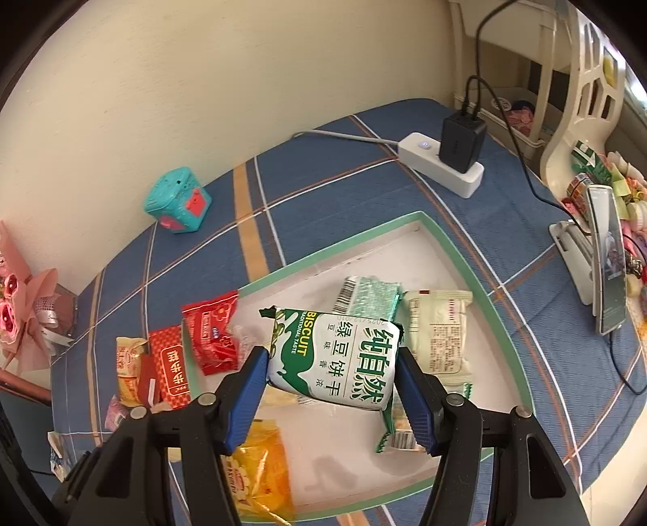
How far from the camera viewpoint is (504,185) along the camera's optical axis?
25.8 cm

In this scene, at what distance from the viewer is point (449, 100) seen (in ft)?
1.33

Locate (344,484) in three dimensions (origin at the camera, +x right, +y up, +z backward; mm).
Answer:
(15, -180, -172)

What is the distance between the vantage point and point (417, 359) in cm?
19.0

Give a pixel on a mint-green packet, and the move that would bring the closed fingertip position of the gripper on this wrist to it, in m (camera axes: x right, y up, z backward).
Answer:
(370,297), offset (0.036, 0.025, -0.083)

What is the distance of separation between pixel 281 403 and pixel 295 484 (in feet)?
0.30

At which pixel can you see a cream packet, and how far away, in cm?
[439, 336], 19.2 cm

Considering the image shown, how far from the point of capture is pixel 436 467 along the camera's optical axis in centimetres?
16.0

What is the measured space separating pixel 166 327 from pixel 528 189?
0.53 meters

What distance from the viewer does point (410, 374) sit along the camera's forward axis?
0.09 m

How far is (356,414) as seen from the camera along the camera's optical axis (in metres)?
0.20

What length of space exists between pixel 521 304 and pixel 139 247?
2.014ft

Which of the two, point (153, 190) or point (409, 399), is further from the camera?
point (153, 190)

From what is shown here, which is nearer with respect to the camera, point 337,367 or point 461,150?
point 337,367

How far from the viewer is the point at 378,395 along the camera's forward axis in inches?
3.77

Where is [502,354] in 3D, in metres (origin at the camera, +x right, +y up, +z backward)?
(0.155, -0.061, -0.175)

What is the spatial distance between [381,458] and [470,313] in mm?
157

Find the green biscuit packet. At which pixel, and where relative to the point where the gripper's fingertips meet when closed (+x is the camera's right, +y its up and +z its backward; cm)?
(336, 356), offset (0.3, 0.6, 2.5)

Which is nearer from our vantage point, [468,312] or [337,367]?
[337,367]

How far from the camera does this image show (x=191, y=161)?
35.6 cm
